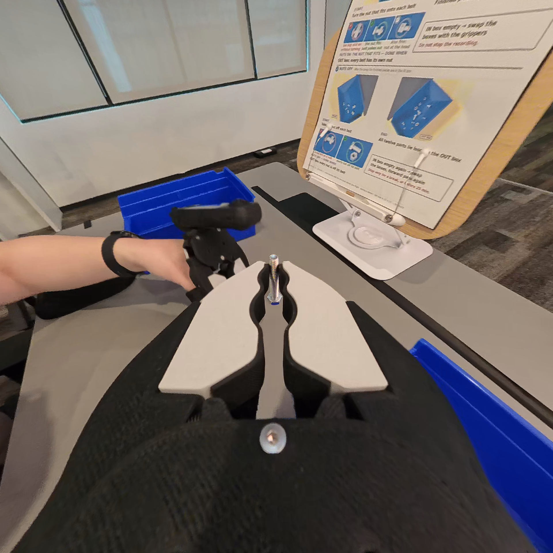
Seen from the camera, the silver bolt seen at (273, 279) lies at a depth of 13.6 centimetres.
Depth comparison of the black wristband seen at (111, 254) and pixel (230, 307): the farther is the black wristband seen at (111, 254).
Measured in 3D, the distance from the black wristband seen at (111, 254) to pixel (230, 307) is 33.1 centimetres.
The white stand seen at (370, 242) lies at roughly 50.1 centimetres from the camera.
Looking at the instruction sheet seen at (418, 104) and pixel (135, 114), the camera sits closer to the instruction sheet seen at (418, 104).
